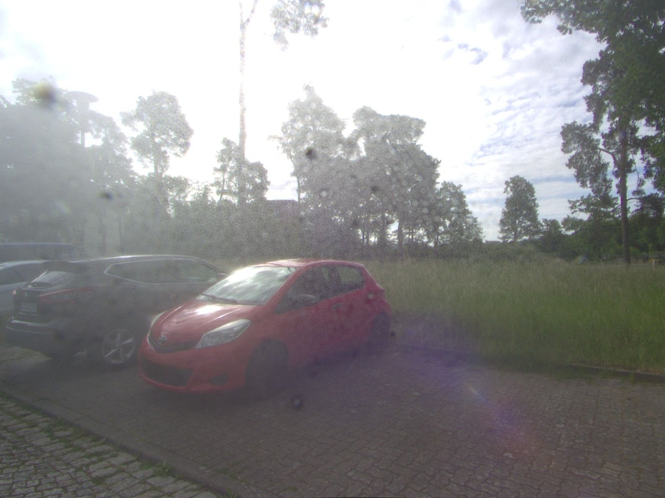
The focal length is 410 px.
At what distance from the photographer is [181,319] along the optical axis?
184 inches

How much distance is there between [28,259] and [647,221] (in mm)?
41393

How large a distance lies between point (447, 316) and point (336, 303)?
288 centimetres

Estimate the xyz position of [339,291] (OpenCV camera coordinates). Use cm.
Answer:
(10, 59, 578)

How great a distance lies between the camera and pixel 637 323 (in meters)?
5.86

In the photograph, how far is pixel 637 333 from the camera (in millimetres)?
5802

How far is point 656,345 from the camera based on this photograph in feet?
17.8

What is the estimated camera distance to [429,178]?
50623 mm

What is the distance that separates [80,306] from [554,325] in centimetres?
682

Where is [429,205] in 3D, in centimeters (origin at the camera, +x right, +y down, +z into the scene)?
(1244, -529, 5137)

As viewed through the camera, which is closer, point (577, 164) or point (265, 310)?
point (265, 310)

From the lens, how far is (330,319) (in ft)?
17.8

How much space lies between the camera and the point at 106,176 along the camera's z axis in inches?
2680

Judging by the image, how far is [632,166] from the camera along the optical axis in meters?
38.1

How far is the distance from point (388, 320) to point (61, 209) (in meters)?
46.3

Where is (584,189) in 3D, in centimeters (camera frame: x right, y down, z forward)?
(2533, -583, 3967)

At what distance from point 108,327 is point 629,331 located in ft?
24.3

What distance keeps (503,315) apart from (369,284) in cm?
235

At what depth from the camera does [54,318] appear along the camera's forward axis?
5467mm

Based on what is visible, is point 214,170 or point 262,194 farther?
point 214,170

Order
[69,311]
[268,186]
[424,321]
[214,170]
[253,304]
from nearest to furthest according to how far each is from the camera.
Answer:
[253,304]
[69,311]
[424,321]
[268,186]
[214,170]

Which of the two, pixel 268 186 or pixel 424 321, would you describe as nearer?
pixel 424 321

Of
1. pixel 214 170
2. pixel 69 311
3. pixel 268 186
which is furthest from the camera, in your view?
pixel 214 170
